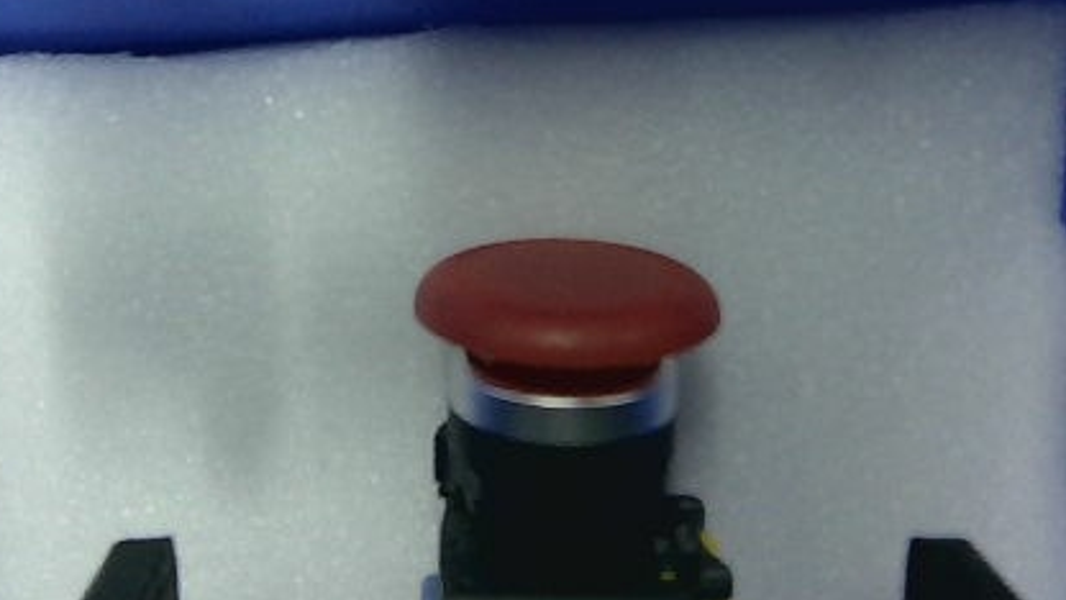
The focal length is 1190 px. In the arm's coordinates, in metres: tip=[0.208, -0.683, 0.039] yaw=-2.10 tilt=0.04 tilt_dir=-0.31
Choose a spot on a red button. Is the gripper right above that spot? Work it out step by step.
Red button: at (570, 316)
Where the gripper would land: (552, 562)
Error right in the image ~ 0.002 m
Error up in the image ~ 0.037 m
Image right, in the arm's axes = (cos(yaw), sin(yaw)) = (cos(-2.10), sin(-2.10)) = (-0.505, -0.863)
Image up, in the arm's axes = (-sin(yaw), cos(yaw)) = (0.863, -0.505)
Move = error right * image right + error up * image up = 0.002 * (-0.505, -0.863) + 0.037 * (0.863, -0.505) = (0.031, -0.020) m
New position = tip + move = (0.208, -0.683) + (0.031, -0.020) = (0.239, -0.703) m
Distance to move = sqrt(0.031**2 + (-0.020)**2) = 0.037 m
Lined up (within 0.02 m)? 0.037 >= 0.02, so no
